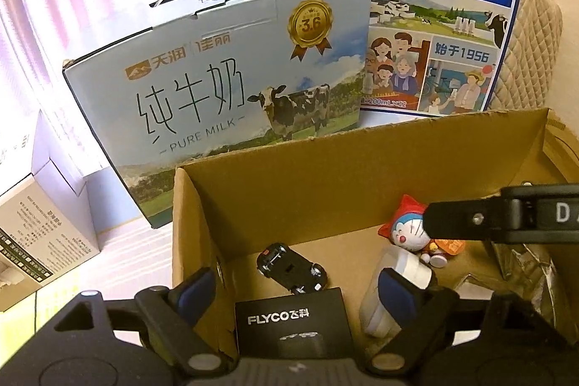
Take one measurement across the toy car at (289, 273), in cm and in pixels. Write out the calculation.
Real size ≈ 3.0 cm
Edge pixels: (283, 286), (301, 255)
Size in pixels = √((301 - 283)² + (286 - 255)²) = 36 px
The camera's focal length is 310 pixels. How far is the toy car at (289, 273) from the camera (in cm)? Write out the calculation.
Depth = focal length × real size / size in pixels = 310 × 3.0 / 36 = 25.8 cm
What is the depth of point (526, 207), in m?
0.096
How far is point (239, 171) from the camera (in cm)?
20.2
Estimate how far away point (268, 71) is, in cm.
25.7
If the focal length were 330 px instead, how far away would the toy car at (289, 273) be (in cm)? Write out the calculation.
Depth = focal length × real size / size in pixels = 330 × 3.0 / 36 = 27.5 cm
